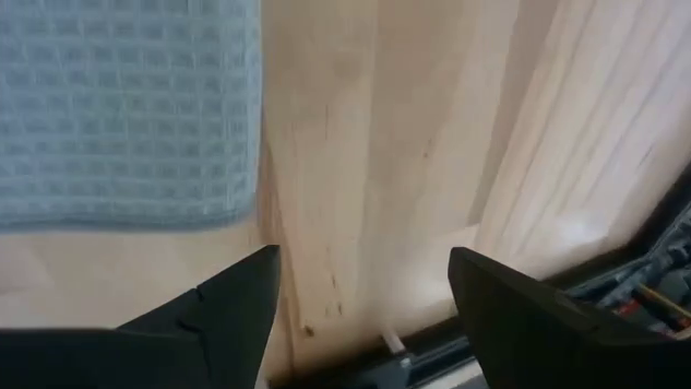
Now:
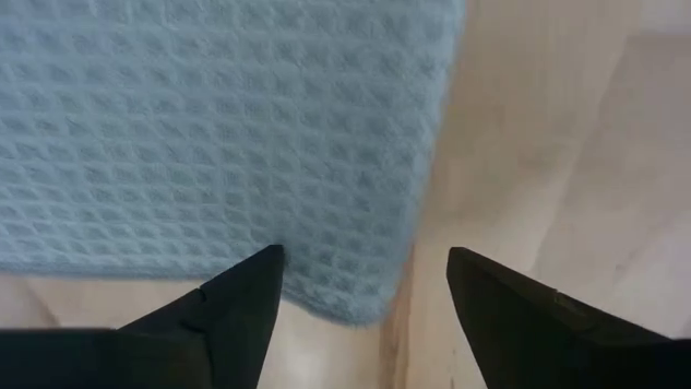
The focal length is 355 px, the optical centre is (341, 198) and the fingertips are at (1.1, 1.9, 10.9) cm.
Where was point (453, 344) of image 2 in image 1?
[327, 241]
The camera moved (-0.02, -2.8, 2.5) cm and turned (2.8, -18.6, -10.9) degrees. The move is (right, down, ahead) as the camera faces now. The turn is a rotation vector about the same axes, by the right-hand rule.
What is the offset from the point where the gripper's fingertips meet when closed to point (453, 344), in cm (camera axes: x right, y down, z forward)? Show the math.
In image 1: (327, 241)
Lens distortion: small
With the camera's turn undone = (327, 241) rotated by (-2.8, 18.6, 10.9) degrees = (435, 268)
Shift in y = 268 - 344 = -76 px
Pixels from centre = 268 - 198 = 70 px
Depth = (focal length * move down - pixels from centre * move ahead) / shift = (355 * (-2.8) - 70 * 2.5) / (-76) = (-994 - 175) / (-76) = -1169 / (-76) = 15.4 cm
Right of the camera = (x - centre x) * depth / focal length = (453 - 341) * 15.4 / 355 = 4.9 cm
Down from the camera = (y - centre y) * depth / focal length = (344 - 198) * 15.4 / 355 = 6.3 cm
Offset = (right, down, depth) - fingertips = (4.9, 6.3, 15.4) - (1.1, 1.9, 10.9) = (3.8, 4.4, 4.5) cm
Would the fingertips close on that exact spot? no
